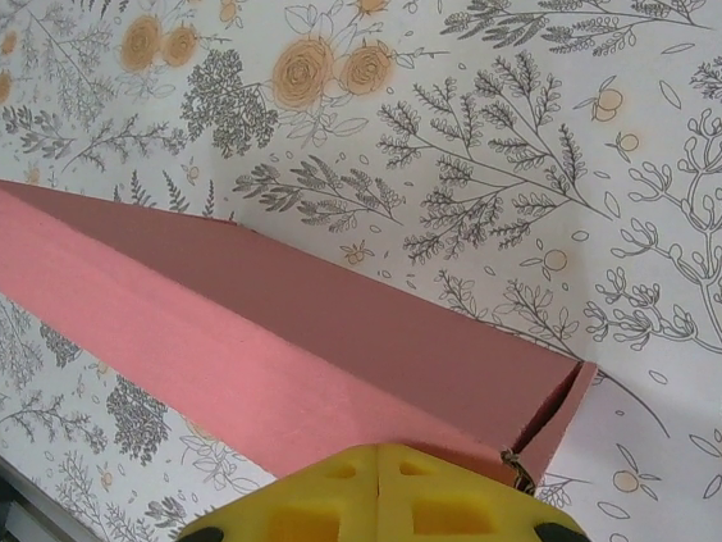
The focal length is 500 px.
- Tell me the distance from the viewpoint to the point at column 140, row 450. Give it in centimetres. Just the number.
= 30.9
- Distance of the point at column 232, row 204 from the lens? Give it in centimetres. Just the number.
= 29.5
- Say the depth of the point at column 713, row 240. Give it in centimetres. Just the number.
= 18.2
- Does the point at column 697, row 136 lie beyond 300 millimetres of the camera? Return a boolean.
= false
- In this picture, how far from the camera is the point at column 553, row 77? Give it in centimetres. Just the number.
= 21.6
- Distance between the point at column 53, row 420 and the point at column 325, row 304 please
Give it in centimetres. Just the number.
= 30.4
